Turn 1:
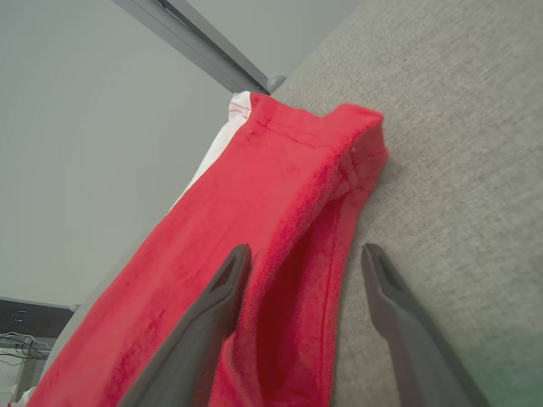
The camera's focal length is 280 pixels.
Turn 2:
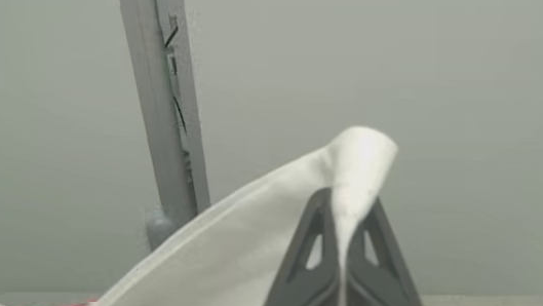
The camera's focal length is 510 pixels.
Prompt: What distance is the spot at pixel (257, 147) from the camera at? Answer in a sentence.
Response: Its depth is about 62.7cm.

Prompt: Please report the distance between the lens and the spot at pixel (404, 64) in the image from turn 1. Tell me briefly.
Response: Approximately 12.6cm.

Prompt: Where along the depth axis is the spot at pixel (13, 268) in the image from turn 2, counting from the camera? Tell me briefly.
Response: Approximately 75.9cm.

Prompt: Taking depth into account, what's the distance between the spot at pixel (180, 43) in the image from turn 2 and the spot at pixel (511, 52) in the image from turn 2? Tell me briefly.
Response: Close to 36.4cm.

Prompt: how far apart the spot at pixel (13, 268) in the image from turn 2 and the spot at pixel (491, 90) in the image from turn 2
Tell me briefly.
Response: approx 68.4cm

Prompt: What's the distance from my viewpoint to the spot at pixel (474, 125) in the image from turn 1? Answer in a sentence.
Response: It's about 8.7cm away.

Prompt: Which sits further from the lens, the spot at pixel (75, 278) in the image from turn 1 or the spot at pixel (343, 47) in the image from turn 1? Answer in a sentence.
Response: That's the spot at pixel (75, 278) in the image from turn 1.

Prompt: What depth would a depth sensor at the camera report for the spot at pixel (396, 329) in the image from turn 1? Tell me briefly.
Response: 6.6cm or so.

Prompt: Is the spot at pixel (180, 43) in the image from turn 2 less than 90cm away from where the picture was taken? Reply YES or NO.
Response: YES

